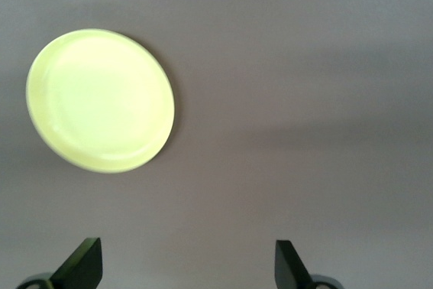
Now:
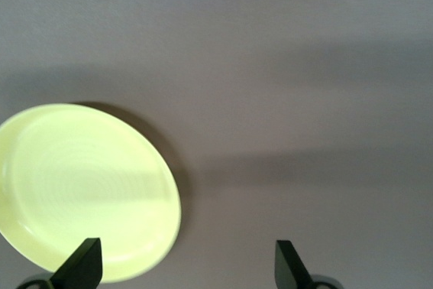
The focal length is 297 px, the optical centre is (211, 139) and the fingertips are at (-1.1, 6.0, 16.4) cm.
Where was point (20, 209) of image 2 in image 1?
[51, 111]
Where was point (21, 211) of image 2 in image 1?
[51, 112]
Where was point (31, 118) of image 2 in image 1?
[76, 37]
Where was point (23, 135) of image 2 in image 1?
[66, 49]
